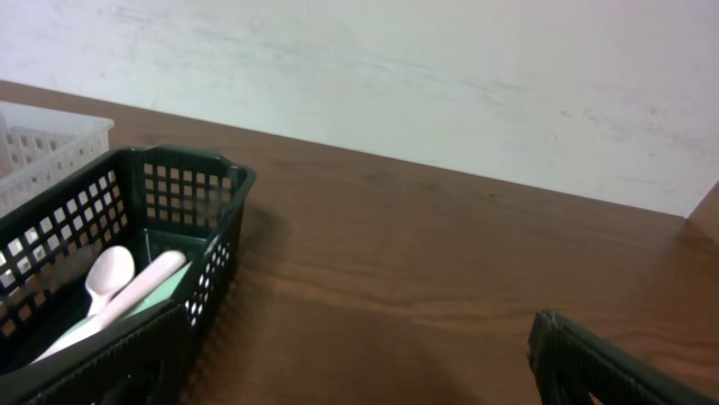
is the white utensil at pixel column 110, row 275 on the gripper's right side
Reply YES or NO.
NO
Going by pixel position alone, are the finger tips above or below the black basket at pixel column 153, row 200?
below
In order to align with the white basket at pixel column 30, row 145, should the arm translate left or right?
left
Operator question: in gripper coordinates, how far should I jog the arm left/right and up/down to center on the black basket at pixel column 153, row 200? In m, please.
0.195 to the left, 0.072 down
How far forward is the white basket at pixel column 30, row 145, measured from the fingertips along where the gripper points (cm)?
26.2
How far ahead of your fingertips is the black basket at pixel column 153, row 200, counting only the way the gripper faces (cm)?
24.1
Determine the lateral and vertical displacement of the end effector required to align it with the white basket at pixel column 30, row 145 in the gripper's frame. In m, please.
0.313 to the left, 0.024 down
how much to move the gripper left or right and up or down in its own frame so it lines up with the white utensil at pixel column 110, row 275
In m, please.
0.199 to the left, 0.105 down
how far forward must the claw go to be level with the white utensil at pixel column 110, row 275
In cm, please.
16.7
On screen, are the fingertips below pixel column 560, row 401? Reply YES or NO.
NO
